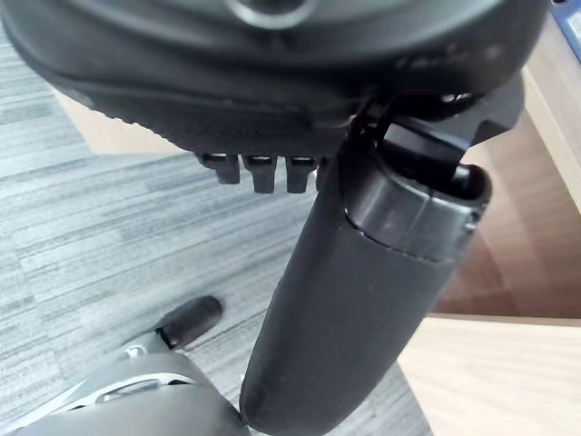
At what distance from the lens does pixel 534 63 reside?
0.285 metres

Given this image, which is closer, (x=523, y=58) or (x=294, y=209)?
(x=523, y=58)

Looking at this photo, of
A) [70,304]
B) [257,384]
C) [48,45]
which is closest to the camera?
[48,45]

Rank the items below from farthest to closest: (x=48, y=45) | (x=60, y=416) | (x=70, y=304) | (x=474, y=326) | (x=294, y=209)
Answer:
(x=294, y=209) → (x=70, y=304) → (x=474, y=326) → (x=60, y=416) → (x=48, y=45)

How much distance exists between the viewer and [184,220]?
58.0cm

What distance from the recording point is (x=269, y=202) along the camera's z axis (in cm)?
65.1

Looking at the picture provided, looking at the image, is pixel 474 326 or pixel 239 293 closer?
pixel 474 326

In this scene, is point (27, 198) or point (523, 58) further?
point (27, 198)

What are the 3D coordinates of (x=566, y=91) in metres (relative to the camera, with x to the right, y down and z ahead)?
(0.296, -0.158, 0.297)

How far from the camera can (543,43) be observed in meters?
0.303

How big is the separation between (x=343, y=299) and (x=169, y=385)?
0.183 m

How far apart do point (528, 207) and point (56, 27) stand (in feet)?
2.699

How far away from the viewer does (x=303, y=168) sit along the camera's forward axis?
0.128m

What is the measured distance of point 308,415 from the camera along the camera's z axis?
0.060 metres

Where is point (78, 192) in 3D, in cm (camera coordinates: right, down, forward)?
(-43.3, -7.9, 52.9)

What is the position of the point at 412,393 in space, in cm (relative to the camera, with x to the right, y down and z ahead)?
(27.2, 39.4, 66.6)

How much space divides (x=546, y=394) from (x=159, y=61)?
522 millimetres

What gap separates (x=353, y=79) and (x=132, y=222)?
61.2 cm

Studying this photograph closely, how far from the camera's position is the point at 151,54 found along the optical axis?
0.040 m

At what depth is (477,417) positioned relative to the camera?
1.607 feet

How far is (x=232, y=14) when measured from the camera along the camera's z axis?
0.116 ft

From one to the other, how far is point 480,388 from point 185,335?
1.723ft

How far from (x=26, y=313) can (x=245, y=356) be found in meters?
0.388
